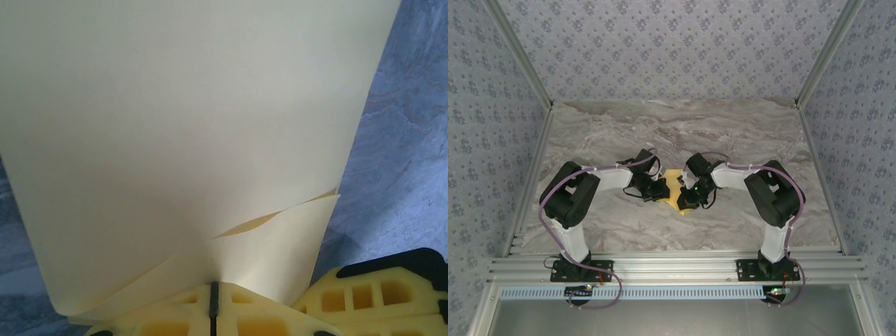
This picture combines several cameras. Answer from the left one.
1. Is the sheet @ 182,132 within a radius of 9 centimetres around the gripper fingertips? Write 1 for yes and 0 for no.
1
